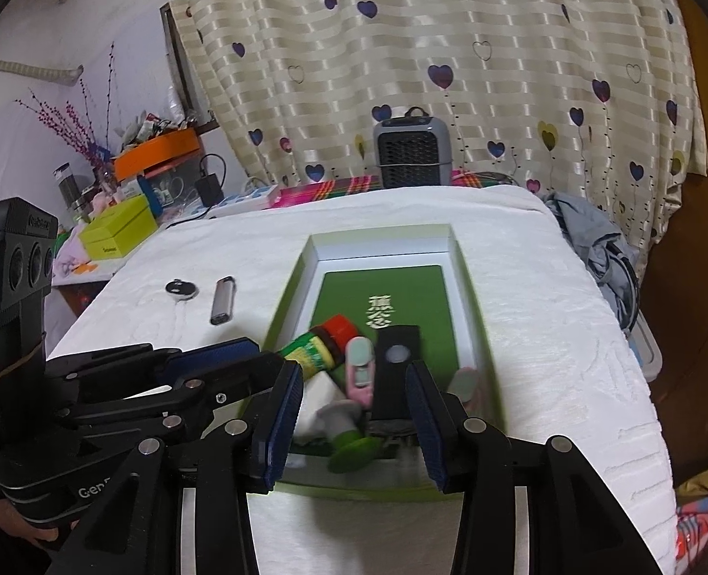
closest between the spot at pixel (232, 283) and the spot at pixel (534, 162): The spot at pixel (232, 283).
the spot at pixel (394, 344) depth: 17.3 cm.
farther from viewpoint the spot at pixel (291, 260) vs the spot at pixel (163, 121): The spot at pixel (163, 121).
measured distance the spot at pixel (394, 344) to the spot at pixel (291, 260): 21.4 cm.
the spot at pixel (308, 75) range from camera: 58.5 cm.
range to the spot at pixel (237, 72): 58.7 cm.
